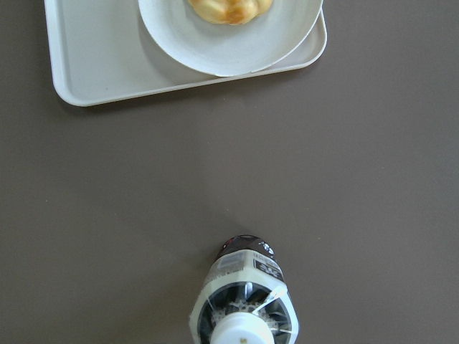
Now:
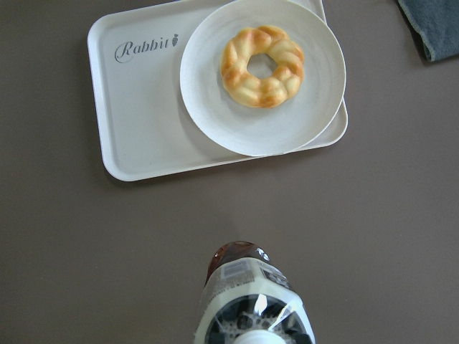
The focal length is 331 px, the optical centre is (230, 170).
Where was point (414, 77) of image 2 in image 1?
out of view
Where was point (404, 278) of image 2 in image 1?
[386, 215]
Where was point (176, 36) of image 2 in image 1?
out of view
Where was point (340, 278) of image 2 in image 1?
[314, 215]
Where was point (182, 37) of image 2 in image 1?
out of view
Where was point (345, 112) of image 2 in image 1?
[324, 30]
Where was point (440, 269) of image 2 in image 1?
[427, 206]
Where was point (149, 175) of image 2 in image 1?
[104, 100]
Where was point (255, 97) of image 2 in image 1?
[221, 10]
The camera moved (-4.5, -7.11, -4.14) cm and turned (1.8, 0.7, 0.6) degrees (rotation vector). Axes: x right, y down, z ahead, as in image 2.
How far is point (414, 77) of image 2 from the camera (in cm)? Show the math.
Match in image 1: out of view, so can't triangulate
Estimated depth ≈ 41.9 cm
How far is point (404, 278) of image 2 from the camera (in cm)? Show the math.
Match in image 1: (386, 215)
Lens distortion: small
Corrected for the turn = (386, 215) rotated by (-1.8, -0.7, -0.6) degrees = (382, 224)
Parallax in y = 224 - 278 = -54 px
Pixels from centre = 224 - 170 = 54 px
Depth = (focal length × move down - pixels from centre × move ahead) / parallax = (331 × (-7.11) - 54 × (-4.14)) / (-54) = (-2353.41 - (-223.56)) / (-54) = -2129.85 / (-54) = 39.4 cm
